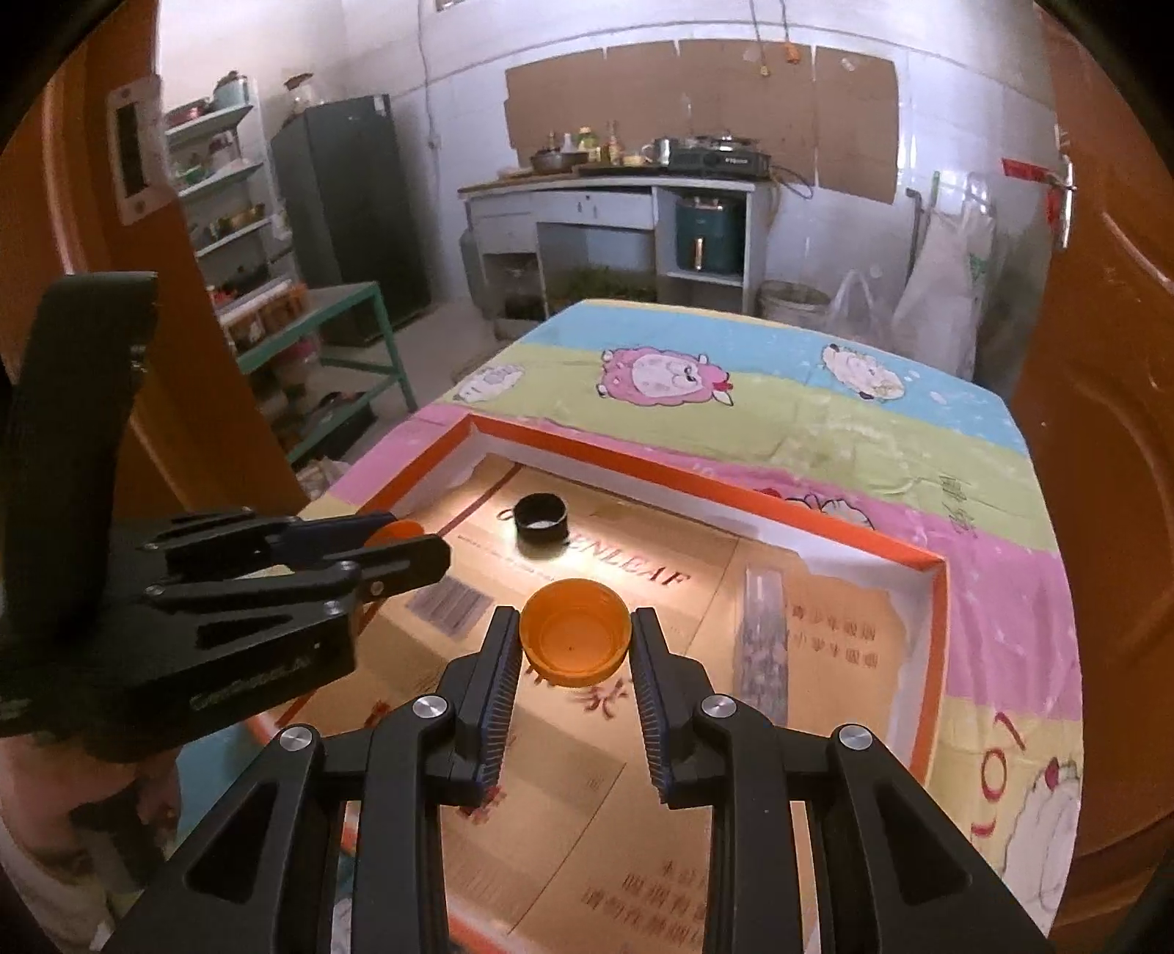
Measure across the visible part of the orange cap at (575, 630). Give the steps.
Real span ≈ 2.9 cm
Endpoints: (575, 578), (575, 687)
Span in pixels = 687 - 578 = 109 px
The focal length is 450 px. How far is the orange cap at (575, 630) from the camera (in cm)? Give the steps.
Depth = focal length * real span / span in pixels = 450 * 2.9 / 109 = 12.0 cm
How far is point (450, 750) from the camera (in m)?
0.067
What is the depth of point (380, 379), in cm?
173.9
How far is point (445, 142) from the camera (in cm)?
189.1
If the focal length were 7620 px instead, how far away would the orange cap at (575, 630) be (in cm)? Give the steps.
Depth = focal length * real span / span in pixels = 7620 * 2.9 / 109 = 202.7 cm
